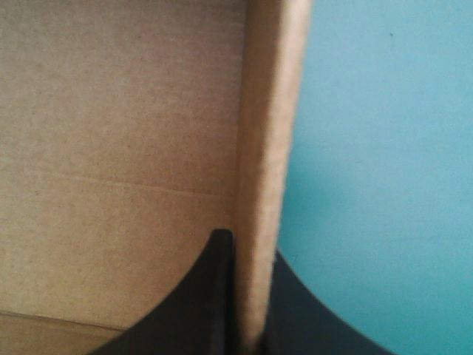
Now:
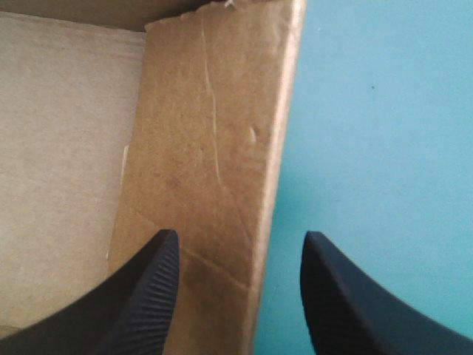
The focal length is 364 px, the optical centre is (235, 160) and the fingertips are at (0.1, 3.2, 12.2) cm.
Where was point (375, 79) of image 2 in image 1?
[394, 25]
